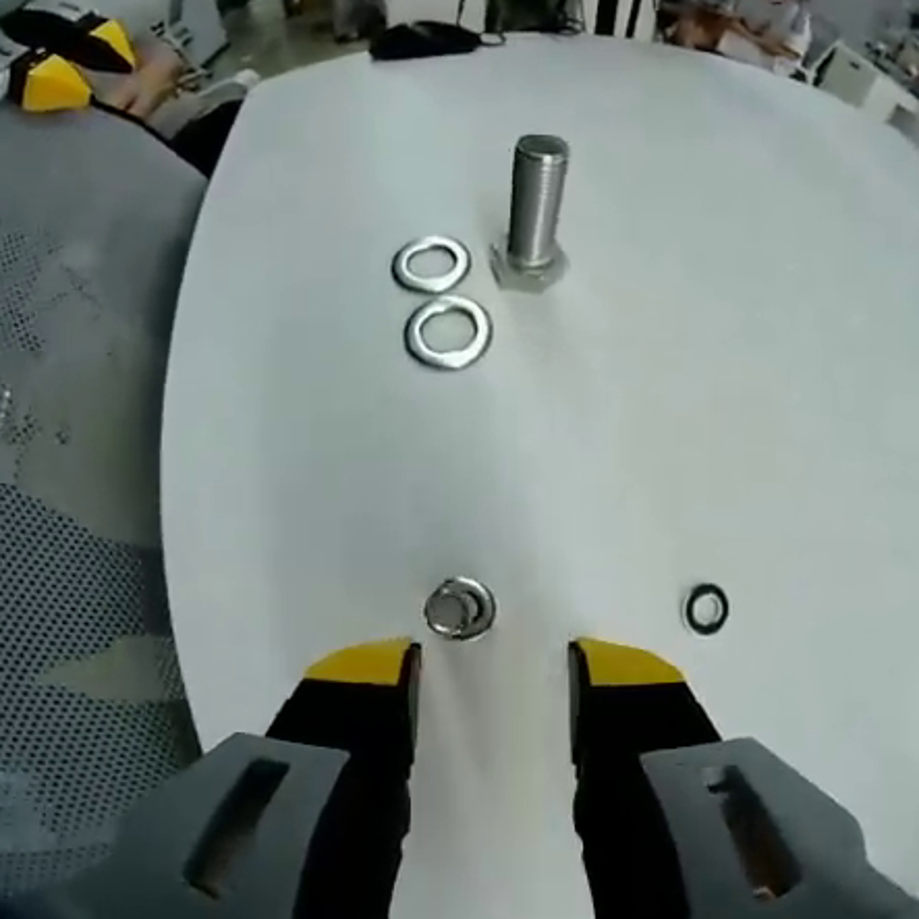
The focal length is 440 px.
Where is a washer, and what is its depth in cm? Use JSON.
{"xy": [457, 608], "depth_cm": 13.8}
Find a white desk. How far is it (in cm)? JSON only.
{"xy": [818, 366], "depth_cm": 17.0}
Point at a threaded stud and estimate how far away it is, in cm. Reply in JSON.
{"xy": [538, 206], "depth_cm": 14.4}
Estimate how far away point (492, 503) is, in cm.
15.1
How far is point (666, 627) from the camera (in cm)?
13.4
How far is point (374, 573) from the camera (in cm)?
14.3
